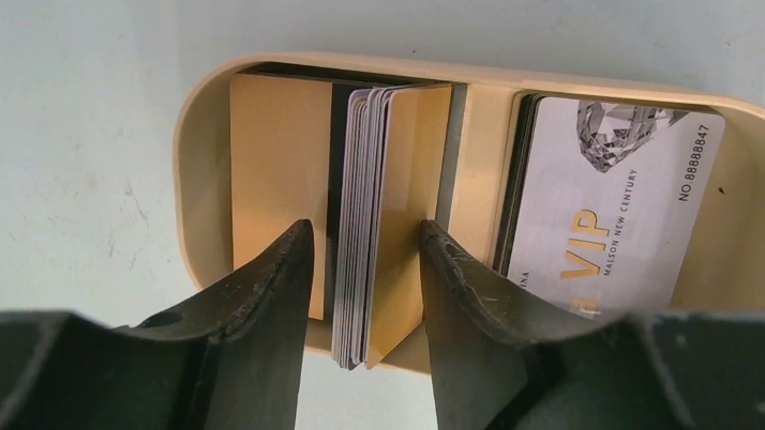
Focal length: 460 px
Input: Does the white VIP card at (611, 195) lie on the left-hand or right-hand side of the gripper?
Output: right
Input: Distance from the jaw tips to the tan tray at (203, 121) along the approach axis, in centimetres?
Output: 3 cm
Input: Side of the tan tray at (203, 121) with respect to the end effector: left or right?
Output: left
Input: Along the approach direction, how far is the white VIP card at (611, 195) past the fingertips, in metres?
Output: 0.01 m
